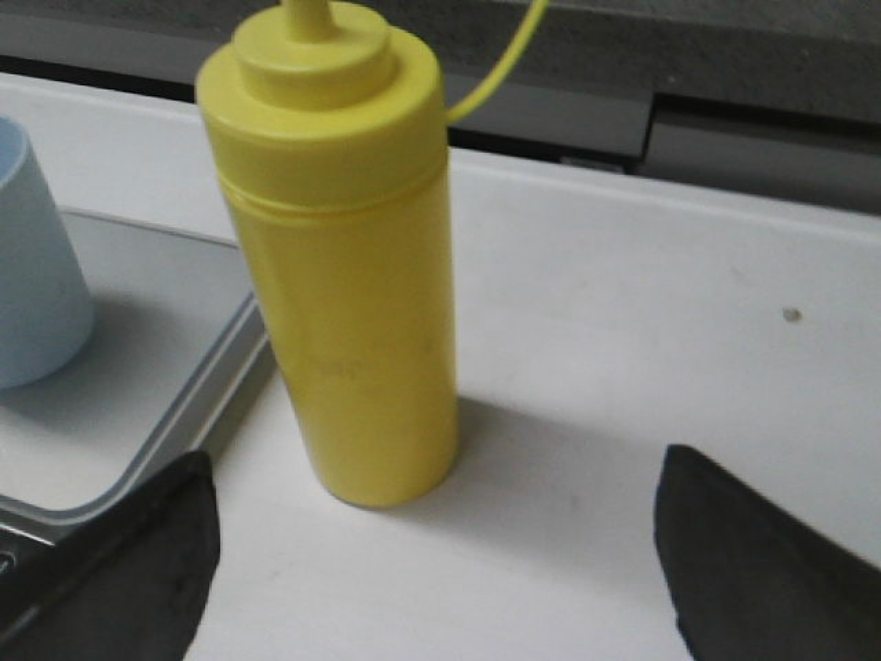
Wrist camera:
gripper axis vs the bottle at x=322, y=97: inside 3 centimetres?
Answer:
Nope
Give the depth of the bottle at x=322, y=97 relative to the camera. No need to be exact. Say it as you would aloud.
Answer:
Fifteen centimetres
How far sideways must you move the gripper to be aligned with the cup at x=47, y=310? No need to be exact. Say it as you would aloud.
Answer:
Fourteen centimetres to the left
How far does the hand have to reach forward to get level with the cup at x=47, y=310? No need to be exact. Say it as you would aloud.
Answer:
Thirteen centimetres
